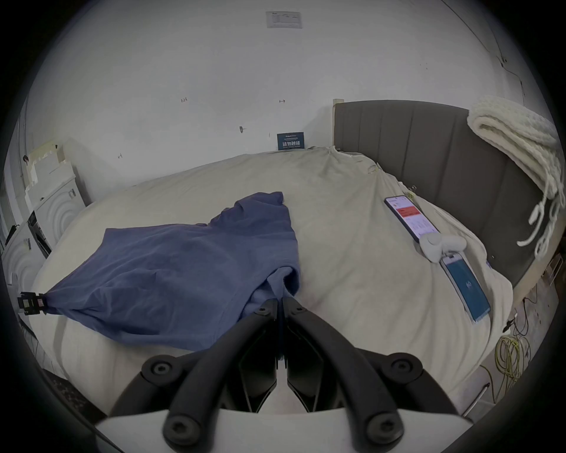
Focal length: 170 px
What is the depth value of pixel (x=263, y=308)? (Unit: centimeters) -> 9.1
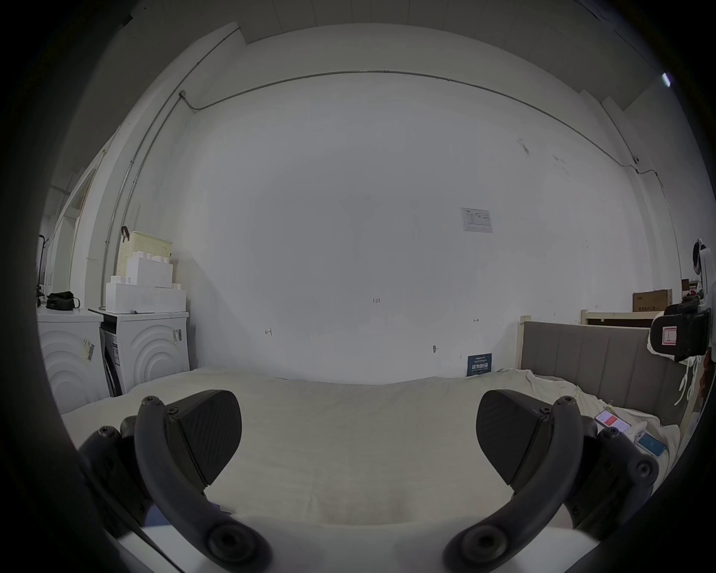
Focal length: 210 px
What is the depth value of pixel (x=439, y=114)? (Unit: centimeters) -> 129.8
